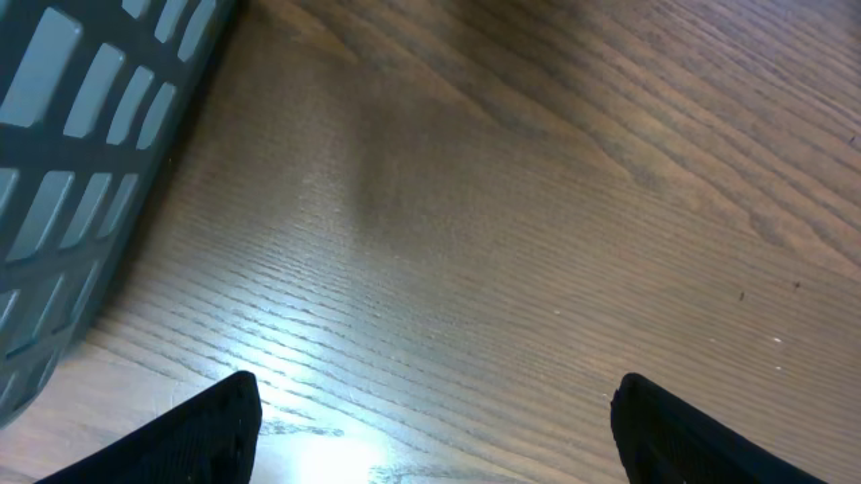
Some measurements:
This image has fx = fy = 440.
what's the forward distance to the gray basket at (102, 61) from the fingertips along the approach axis 5.2 centimeters
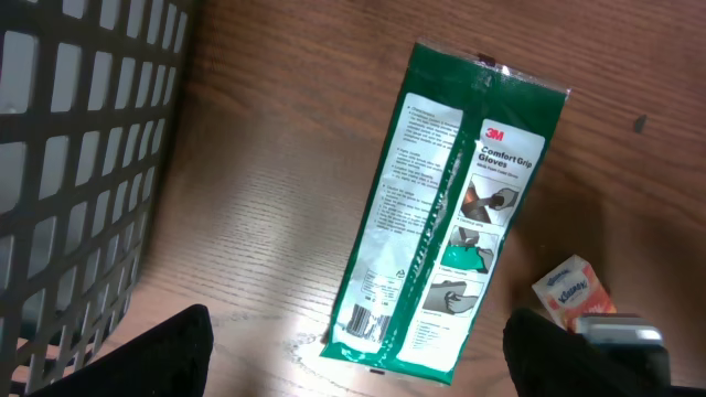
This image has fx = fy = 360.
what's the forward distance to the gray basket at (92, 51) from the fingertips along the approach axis 8.8 centimeters
